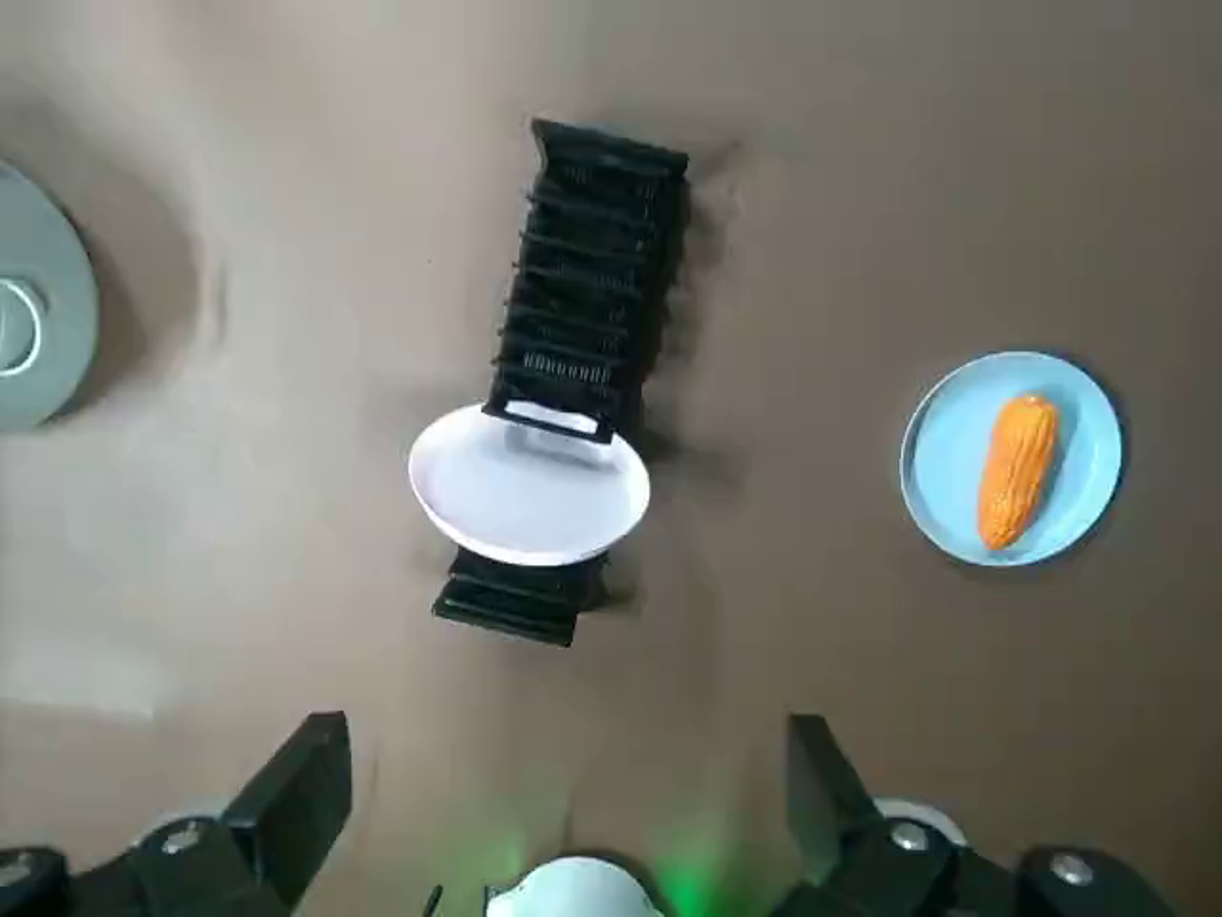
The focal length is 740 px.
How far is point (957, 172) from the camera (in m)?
0.601
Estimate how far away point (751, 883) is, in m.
0.726
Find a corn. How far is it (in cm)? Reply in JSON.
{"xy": [1012, 469], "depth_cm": 60.5}
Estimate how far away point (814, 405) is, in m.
0.641
